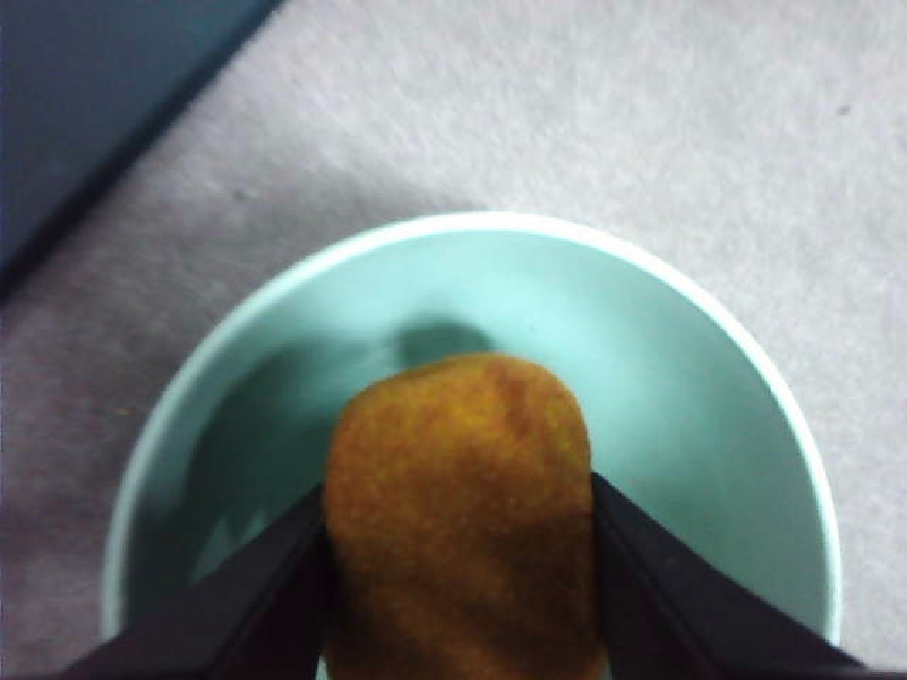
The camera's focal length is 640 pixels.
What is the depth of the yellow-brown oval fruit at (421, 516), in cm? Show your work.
Real span ≈ 4.3 cm
Edges: (326, 516), (591, 516)
Span in the image = 591 - 326 = 265 px
Distance from the camera = focal length * real span / span in the image = 640 * 4.3 / 265 = 10.4 cm
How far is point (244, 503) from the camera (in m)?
0.138
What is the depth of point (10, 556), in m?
0.146
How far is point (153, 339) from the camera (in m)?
0.158
